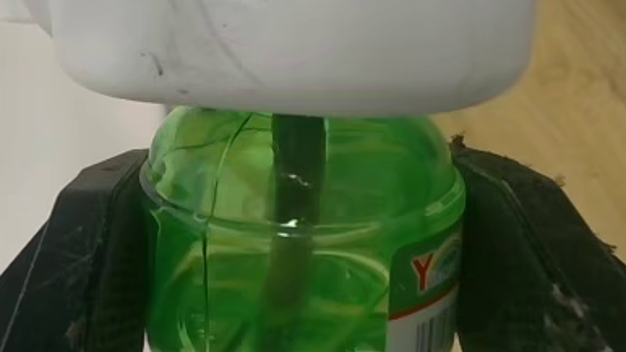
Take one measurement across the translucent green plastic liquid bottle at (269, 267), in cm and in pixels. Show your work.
Real size ≈ 3.7 cm
Edge pixels: (151, 262), (455, 276)
Size in pixels = √((455 − 151)² + (276 − 262)²) = 304 px
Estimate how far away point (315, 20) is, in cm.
5.5
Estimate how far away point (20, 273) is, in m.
0.066
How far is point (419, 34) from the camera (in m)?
0.057
